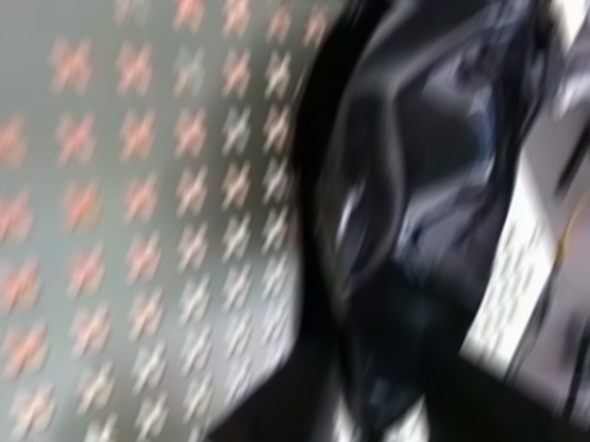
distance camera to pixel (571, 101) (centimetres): 276.9
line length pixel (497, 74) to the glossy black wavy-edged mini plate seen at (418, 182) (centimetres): 3.3
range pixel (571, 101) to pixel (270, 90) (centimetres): 301.5
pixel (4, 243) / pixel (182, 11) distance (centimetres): 5.0
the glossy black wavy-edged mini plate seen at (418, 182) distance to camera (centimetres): 11.6
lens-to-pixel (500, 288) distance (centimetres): 22.7
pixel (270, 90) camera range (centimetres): 12.4
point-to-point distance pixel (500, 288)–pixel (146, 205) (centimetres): 16.4
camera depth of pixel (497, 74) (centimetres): 12.6
